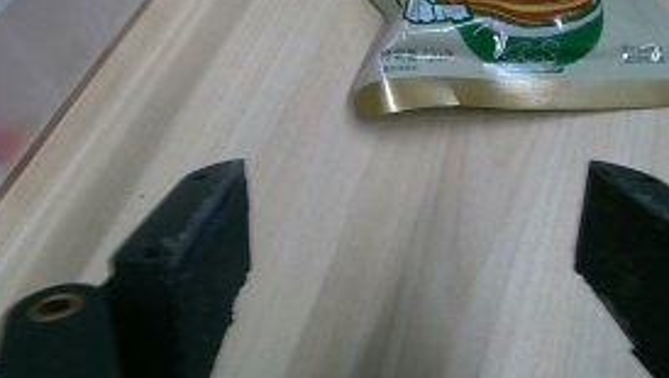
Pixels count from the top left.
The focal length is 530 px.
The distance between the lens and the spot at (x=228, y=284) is 89 millimeters.
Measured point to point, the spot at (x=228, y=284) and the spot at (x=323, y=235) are 63 millimeters apart.
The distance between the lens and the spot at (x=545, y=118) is 170 millimeters.
